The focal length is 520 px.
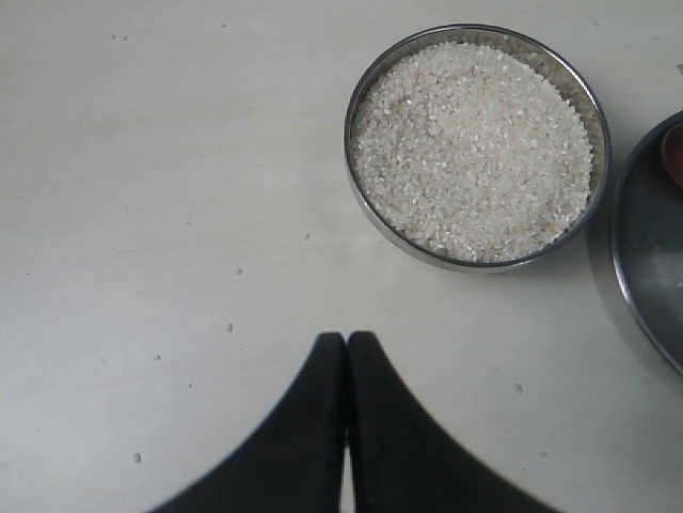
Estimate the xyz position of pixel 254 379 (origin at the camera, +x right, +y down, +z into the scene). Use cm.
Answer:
(-4.9, 8.4, 30.0)

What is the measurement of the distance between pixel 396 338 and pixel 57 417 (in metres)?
0.194

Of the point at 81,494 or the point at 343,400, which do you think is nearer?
the point at 343,400

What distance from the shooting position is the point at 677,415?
29.8cm

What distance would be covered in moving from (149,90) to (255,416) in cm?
22.2

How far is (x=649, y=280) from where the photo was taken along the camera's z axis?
313 mm

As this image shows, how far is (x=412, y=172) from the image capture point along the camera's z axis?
279 millimetres

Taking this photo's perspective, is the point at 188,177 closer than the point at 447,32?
No

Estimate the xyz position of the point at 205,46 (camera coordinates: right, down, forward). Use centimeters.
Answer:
(-9.3, -12.9, 36.5)

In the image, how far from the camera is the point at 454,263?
252mm

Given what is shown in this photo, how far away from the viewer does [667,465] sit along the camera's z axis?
290 millimetres

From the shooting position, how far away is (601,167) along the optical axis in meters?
0.275

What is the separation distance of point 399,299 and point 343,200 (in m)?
0.072

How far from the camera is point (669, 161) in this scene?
329mm

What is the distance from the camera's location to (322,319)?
311 millimetres

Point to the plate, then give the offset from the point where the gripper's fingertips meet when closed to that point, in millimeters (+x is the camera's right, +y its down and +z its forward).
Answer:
(651,268), offset (183, -11, 195)

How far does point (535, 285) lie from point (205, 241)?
203mm

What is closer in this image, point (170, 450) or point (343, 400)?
point (343, 400)

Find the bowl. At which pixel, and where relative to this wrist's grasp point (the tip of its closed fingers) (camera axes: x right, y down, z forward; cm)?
[368,96], offset (1.4, -10.8, 17.3)
